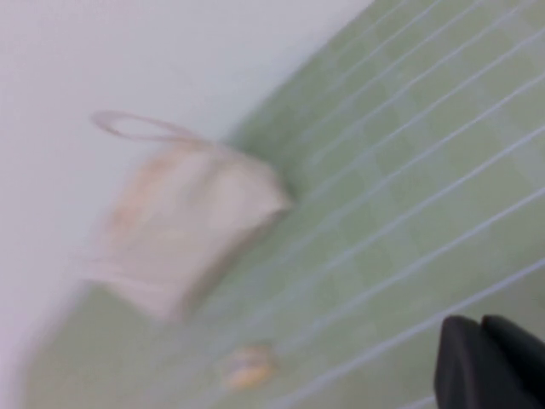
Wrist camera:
Prompt: Is it the case that point column 435, row 295 lies farther from the camera than the pencil case near column 183, row 225?
Response: no

Prompt: Next, the distance between the eraser near column 249, row 367 and point column 25, row 109. Answer in millimeters. Just the number.
Response: 375

Prompt: Work out how far the eraser near column 249, row 367 is from the camera's viewpoint. Answer in millimeters. Just the number.
Response: 413

Prompt: Given point column 147, row 67 and point column 323, row 227, return the one closer to the camera.
Response: point column 323, row 227

